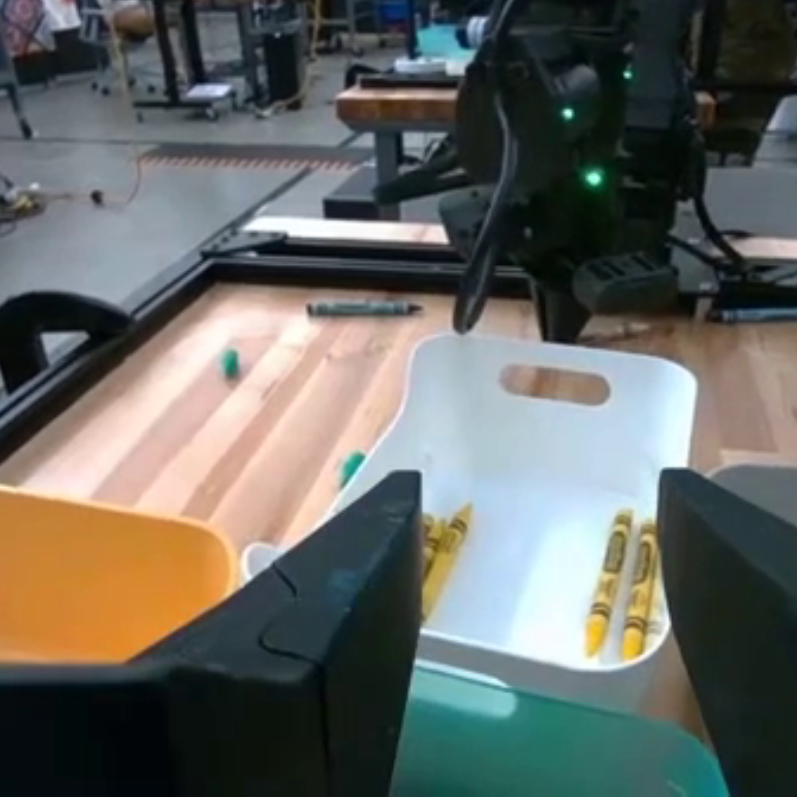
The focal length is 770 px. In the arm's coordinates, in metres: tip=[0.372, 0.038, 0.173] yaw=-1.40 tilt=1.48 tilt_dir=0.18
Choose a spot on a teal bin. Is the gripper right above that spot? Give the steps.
Teal bin: pixel (496, 741)
Going straight down, the gripper lands: below the picture
Gap right in the picture: about -0.006 m
Gap up in the picture: about 0.076 m
Picture right, in the arm's axes = (cos(yaw), sin(yaw)) = (cos(-1.40), sin(-1.40)) = (0.170, -0.985)
Picture up, in the arm's axes = (-sin(yaw), cos(yaw)) = (0.985, 0.170)
Move = gap right * picture right + gap up * picture up = -0.006 * (0.170, -0.985) + 0.076 * (0.985, 0.170) = (0.074, 0.019) m
Target = tip + move = (0.372, 0.038) + (0.074, 0.019) = (0.446, 0.057) m
Length of the move = sqrt(0.074^2 + 0.019^2) = 0.076 m
Lined up (within 0.02 m)? 0.076 >= 0.02, so no
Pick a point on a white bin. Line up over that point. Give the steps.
White bin: pixel (549, 463)
Going straight down, the gripper lands: below the picture
Gap right in the picture: about 0.026 m
Gap up in the picture: about 0.266 m
Picture right, in the arm's axes = (cos(yaw), sin(yaw)) = (cos(-1.40), sin(-1.40)) = (0.170, -0.985)
Picture up, in the arm's axes = (-sin(yaw), cos(yaw)) = (0.985, 0.170)
Move = gap right * picture right + gap up * picture up = 0.026 * (0.170, -0.985) + 0.266 * (0.985, 0.170) = (0.266, 0.020) m
Target = tip + move = (0.372, 0.038) + (0.266, 0.020) = (0.638, 0.058) m
Length of the move = sqrt(0.266^2 + 0.020^2) = 0.267 m
Lined up before moving (within 0.02 m)? 0.267 >= 0.02, so no
